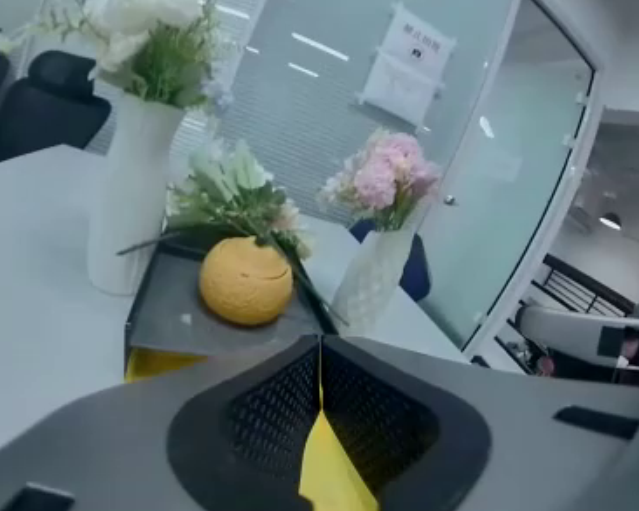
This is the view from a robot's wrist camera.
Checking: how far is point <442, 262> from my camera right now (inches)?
It's 81.8 in away.

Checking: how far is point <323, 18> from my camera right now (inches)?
It's 31.9 in away.

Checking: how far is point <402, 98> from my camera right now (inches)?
It's 39.6 in away.

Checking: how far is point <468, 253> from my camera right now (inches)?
It's 74.8 in away.

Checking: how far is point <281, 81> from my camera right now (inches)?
It's 36.0 in away.

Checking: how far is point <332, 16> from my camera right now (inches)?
It's 31.9 in away.

